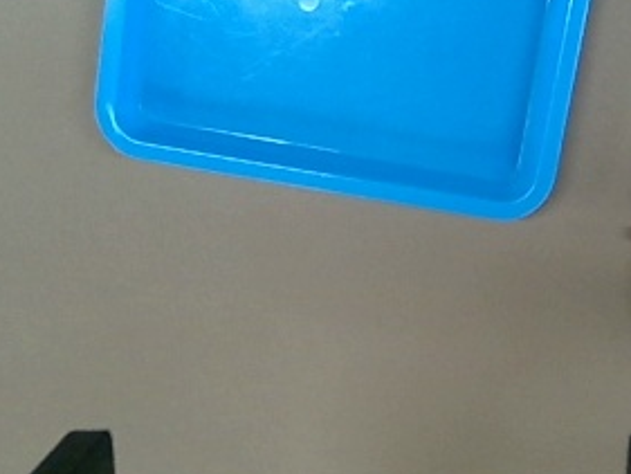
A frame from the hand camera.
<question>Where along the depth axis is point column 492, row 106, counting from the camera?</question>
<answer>approx. 61.5 cm</answer>
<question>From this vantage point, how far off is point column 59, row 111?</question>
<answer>approx. 66.4 cm</answer>
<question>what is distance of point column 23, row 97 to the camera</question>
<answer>approx. 66.5 cm</answer>
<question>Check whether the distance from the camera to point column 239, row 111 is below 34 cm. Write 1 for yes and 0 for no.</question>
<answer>0</answer>
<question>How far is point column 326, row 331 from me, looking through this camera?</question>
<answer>approx. 67.7 cm</answer>
